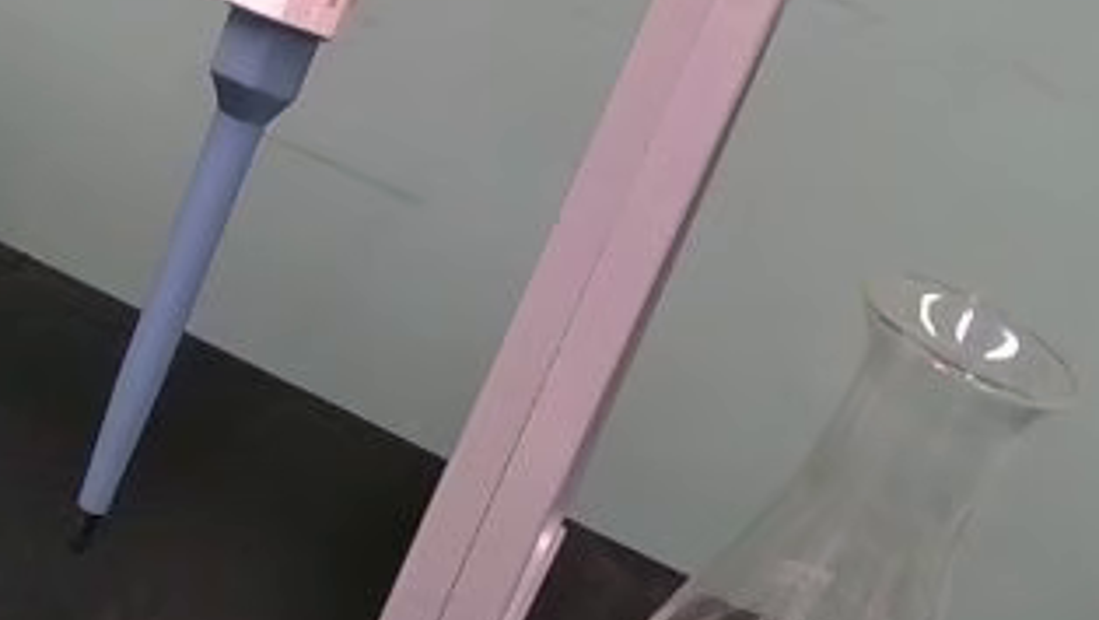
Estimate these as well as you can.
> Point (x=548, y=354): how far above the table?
0.126 m.
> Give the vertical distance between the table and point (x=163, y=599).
0.000 m.
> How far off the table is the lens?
0.237 m.
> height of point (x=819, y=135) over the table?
0.076 m.
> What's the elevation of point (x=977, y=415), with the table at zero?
0.142 m.
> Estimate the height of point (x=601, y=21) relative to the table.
0.087 m.
